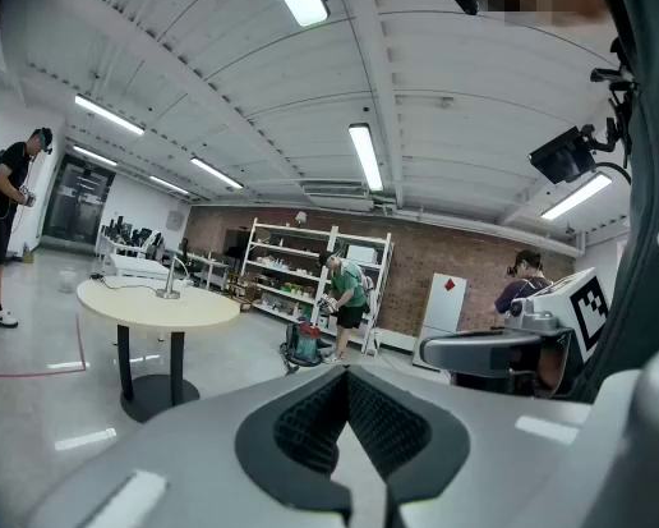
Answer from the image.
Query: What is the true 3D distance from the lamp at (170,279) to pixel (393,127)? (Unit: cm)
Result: 237 cm
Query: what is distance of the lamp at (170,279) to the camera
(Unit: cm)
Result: 104 cm
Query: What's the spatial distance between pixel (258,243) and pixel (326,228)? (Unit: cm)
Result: 156 cm
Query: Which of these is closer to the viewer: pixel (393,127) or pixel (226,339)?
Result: Pixel (393,127)
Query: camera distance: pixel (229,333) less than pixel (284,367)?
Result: No
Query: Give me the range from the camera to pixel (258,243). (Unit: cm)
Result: 426 cm
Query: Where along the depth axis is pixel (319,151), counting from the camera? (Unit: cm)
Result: 279 cm
